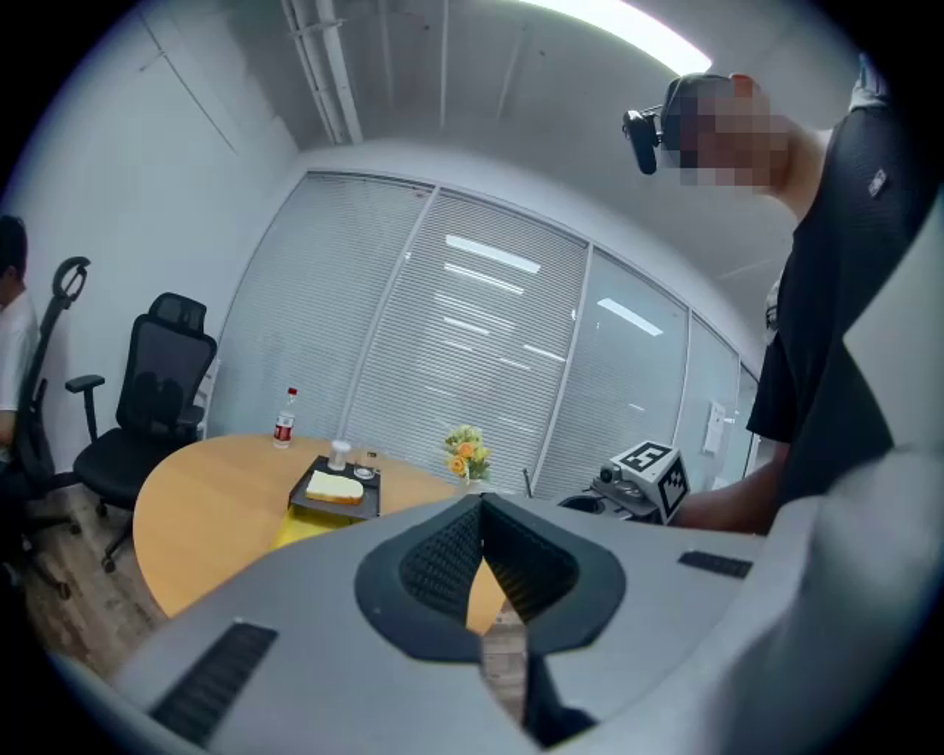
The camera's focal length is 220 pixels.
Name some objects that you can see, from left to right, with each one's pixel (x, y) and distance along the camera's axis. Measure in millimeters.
1. plastic bottle: [282, 432], 654 mm
2. bread slice: [322, 485], 445 mm
3. dark gray tray: [369, 506], 471 mm
4. yellow flower bouquet: [468, 456], 469 mm

